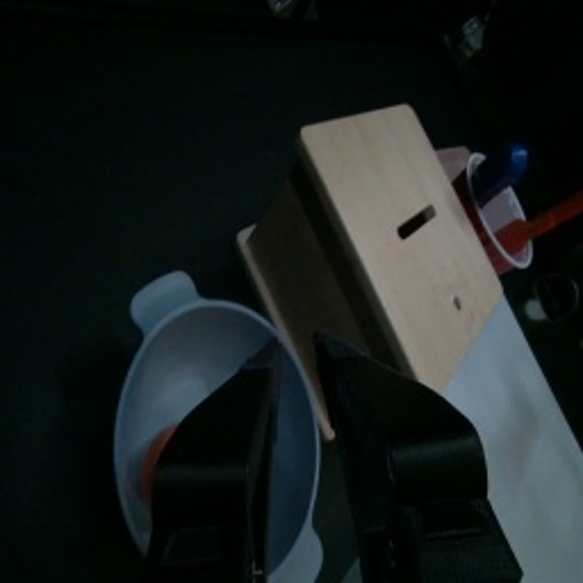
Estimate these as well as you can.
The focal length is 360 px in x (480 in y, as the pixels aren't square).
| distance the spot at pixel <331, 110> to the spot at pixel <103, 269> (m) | 0.30 |
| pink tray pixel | Pink tray not visible |
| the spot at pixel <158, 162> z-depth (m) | 0.29 |
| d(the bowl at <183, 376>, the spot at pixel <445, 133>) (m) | 0.52 |
